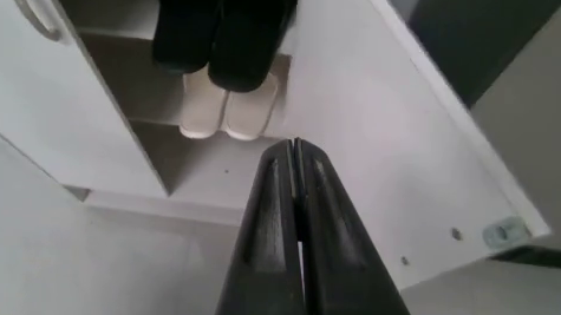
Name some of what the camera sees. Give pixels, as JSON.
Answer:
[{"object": "white slippers", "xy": [227, 111]}, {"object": "door", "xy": [386, 139]}]

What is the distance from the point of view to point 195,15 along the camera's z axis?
1.656ft

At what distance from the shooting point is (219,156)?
948 millimetres

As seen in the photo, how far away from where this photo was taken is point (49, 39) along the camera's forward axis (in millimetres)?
371

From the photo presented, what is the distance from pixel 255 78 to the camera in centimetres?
48.9

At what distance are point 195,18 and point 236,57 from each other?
0.080m

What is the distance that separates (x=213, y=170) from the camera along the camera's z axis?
92.9 cm

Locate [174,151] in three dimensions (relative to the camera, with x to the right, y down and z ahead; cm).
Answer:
(-26.4, -1.5, 95.1)

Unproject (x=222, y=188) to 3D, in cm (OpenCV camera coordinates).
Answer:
(-13.7, 7.2, 90.8)

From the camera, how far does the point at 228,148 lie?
3.127 feet

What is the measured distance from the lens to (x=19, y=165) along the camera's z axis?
107.3 centimetres

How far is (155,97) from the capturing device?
2.437 ft

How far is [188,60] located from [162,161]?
0.483 m
